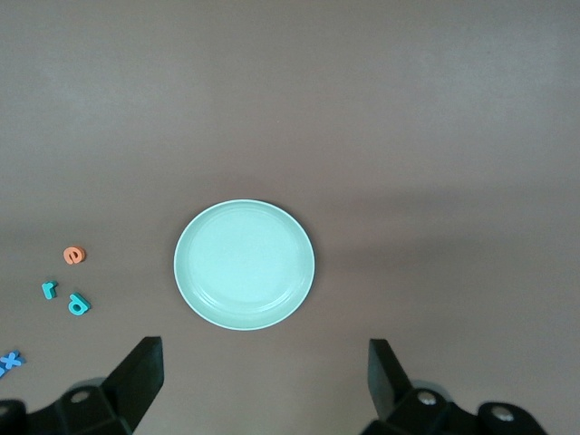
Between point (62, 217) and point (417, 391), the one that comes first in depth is point (417, 391).
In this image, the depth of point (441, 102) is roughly 19 in.
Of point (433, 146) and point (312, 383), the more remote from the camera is point (312, 383).
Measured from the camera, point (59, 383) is 22 in away.
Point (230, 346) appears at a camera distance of 22 in.
